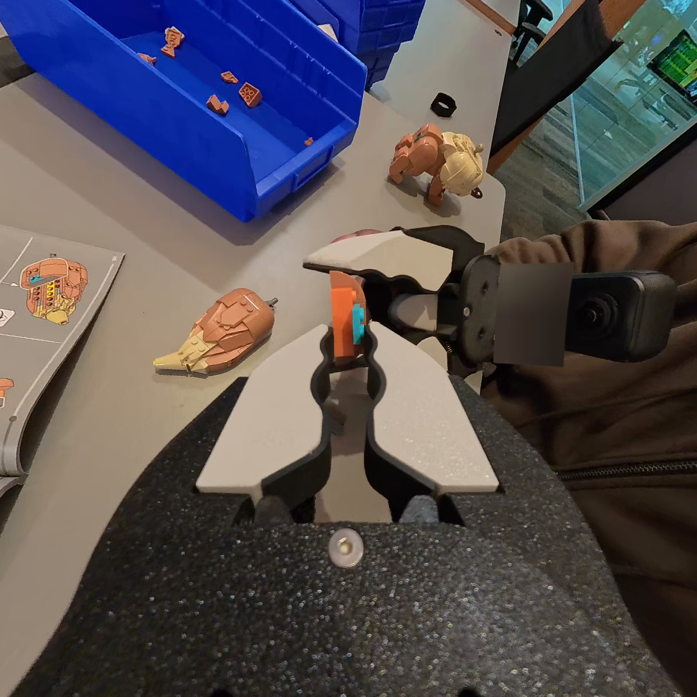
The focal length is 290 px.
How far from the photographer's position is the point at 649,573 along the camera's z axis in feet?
0.66

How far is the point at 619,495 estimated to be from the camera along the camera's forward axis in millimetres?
236

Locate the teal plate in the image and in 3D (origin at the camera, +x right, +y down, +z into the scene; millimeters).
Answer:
(358, 320), at (4, -12, 129)

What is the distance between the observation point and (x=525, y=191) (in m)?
2.37

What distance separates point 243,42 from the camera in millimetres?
357

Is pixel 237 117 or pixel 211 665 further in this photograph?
pixel 237 117

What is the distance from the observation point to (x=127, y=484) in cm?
20.2

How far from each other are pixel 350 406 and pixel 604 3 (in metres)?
1.72

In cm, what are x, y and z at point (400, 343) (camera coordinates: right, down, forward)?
(1.9, -0.2, 11.0)

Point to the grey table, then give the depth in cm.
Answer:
[113, 188], 27.9 cm

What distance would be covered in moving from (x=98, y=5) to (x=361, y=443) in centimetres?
54.0

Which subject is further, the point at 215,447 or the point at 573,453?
the point at 573,453

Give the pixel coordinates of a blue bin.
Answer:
[301,151]

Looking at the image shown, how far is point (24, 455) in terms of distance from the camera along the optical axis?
0.620 feet

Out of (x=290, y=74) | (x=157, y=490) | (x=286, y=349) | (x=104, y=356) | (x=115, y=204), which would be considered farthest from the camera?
(x=290, y=74)

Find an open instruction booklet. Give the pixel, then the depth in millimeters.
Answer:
[49,301], 220 millimeters

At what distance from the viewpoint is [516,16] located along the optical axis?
4.141 ft

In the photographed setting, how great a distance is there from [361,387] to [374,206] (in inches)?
10.18

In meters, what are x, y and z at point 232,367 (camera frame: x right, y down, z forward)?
(-0.102, 0.016, 0.256)

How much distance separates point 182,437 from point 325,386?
4.7 centimetres

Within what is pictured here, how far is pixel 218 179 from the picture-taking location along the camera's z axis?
27.8 cm

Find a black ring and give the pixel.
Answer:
(443, 105)
